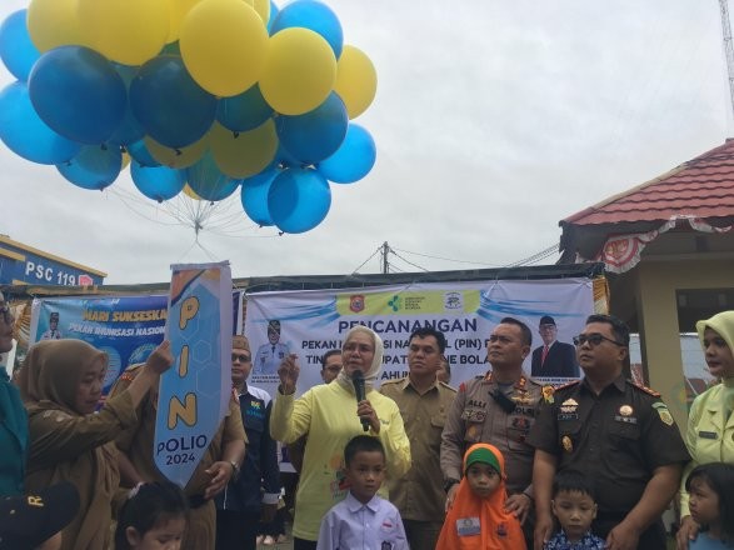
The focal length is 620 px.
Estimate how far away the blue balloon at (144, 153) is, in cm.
381.1
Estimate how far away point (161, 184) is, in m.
4.20
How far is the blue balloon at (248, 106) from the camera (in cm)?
339.6
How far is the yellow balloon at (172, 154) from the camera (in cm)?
364.5
